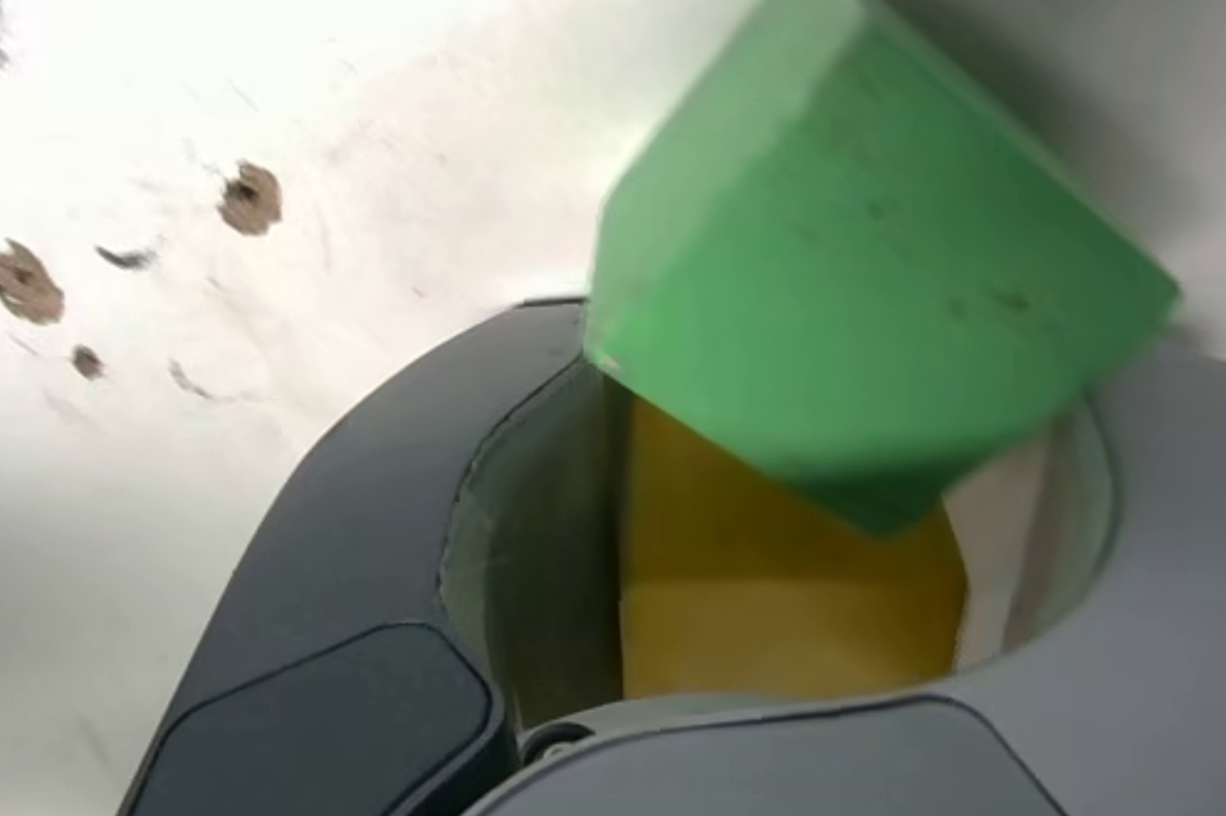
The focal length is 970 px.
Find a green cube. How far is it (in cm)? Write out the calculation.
Location: (853, 278)
Endpoints: (708, 436), (1004, 114)
Apparent size = √((1004 − 708)² + (436 − 114)²) = 437 px
True size ≈ 3.8 cm
Distance from the camera = focal length × true size ÷ apparent size = 970 × 3.8 ÷ 437 = 8.4 cm
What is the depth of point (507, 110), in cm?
12.1
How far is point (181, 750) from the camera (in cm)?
6.8
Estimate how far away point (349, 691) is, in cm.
7.0
